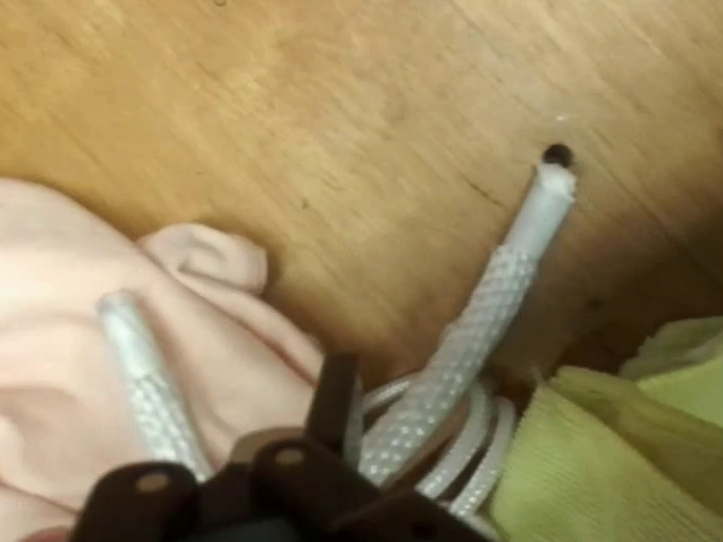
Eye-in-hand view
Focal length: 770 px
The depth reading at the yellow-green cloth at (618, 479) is 18.0 cm.
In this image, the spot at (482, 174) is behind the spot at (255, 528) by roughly 13.7 cm.
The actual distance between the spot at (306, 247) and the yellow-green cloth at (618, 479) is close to 12.7 cm.
